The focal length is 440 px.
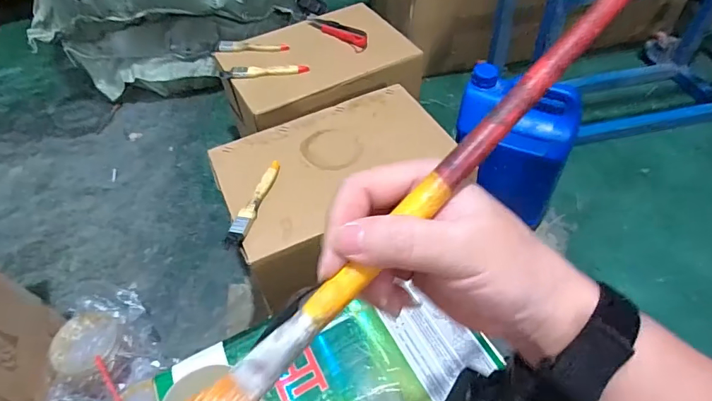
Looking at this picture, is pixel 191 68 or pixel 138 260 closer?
pixel 138 260

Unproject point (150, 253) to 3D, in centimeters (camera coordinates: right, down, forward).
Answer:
(-41.4, 10.6, 89.0)

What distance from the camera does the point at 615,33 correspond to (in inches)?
46.01

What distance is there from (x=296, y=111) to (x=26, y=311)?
52.1 cm

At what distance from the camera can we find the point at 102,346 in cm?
65.6

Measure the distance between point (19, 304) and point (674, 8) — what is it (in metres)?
1.463

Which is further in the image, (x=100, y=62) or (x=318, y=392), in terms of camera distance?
(x=100, y=62)

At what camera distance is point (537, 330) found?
0.663 feet

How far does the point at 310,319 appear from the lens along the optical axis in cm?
19.5

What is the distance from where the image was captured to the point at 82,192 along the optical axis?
1005 millimetres

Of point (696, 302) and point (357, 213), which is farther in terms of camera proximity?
point (696, 302)

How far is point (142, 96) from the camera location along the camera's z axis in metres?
1.208

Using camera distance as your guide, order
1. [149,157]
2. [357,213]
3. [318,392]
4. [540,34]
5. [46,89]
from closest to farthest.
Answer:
[357,213] → [318,392] → [540,34] → [149,157] → [46,89]

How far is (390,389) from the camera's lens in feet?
1.524

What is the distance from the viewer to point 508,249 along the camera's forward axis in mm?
193

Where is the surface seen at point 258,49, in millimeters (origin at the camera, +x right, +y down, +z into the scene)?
(-190, -295, 865)

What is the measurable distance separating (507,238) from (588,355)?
0.062 metres

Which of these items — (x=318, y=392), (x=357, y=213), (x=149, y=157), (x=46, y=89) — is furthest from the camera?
(x=46, y=89)

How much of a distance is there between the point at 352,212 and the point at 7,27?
179.2 centimetres

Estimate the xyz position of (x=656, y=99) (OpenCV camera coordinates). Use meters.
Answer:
(0.725, -0.243, 1.068)

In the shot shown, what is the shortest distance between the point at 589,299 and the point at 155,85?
120.7 cm

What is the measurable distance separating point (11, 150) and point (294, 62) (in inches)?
30.62

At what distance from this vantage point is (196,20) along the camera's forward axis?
1097 mm
